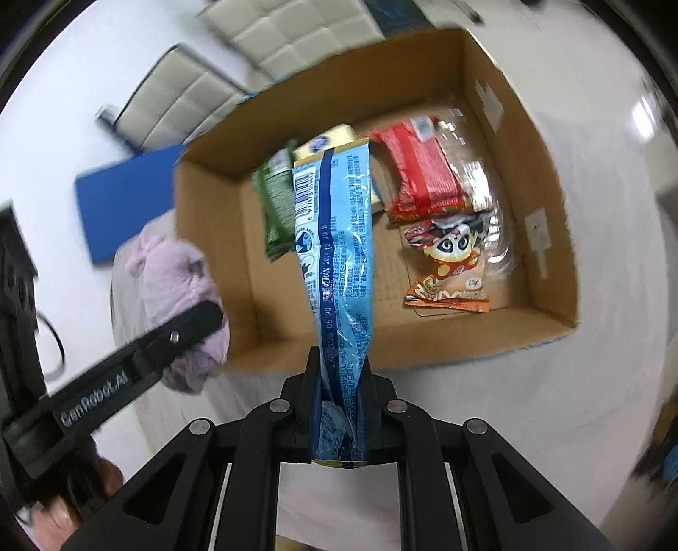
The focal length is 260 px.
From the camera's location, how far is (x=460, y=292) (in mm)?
254

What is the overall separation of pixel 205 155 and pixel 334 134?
0.174m

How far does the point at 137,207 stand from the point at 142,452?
77.7 cm

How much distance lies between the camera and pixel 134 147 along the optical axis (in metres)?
0.692

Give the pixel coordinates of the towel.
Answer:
[178,288]

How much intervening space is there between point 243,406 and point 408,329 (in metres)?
0.296

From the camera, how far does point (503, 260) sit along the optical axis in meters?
0.236

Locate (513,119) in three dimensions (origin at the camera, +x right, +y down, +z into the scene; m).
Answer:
(0.138, -0.131, 0.137)

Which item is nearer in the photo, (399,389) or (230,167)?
(399,389)

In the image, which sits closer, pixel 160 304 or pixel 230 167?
pixel 160 304

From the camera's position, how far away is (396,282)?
289 millimetres

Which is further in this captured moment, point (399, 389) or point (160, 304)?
point (399, 389)

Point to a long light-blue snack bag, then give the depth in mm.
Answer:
(339,254), 91 mm

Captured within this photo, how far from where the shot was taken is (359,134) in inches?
11.45

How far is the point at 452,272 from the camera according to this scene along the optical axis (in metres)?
0.249

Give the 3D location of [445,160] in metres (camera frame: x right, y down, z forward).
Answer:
(0.111, -0.130, 0.229)

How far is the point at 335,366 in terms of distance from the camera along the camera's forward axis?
9.5cm

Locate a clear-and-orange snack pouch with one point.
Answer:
(448, 263)

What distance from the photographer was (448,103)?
0.791 feet

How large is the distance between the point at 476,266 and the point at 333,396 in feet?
0.716
